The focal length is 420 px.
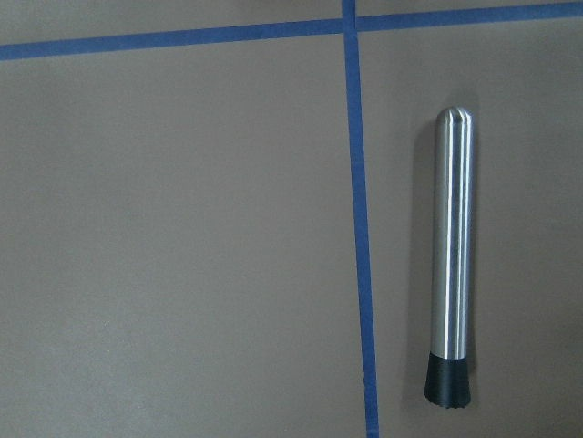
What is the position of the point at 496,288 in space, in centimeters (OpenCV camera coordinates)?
(15.2, 5.0, 31.5)

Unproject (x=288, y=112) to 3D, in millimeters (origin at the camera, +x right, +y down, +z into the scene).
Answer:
(-3, -76, 296)

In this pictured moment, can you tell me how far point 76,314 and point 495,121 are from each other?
0.33 metres

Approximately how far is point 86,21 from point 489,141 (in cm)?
29.0

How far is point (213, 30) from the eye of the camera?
0.29m

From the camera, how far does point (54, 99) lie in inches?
11.51

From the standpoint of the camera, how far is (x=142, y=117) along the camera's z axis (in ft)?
0.97

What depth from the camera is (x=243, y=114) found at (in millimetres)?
296

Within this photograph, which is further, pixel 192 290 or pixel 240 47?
pixel 192 290

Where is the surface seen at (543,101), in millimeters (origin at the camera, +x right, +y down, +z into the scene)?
(177, -84, 297)

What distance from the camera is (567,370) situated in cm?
32.4

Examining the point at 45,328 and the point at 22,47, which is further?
the point at 45,328

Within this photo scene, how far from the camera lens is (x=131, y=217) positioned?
0.30 m

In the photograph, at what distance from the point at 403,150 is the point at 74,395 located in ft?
1.00

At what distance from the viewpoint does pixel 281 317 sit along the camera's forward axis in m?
0.32

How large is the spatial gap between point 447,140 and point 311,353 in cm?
18.1

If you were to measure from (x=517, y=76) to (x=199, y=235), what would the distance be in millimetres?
251

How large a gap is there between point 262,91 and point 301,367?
204 millimetres

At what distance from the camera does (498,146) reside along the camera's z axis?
0.30 metres

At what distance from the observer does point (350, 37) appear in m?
0.29

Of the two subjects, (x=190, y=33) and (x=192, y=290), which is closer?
(x=190, y=33)
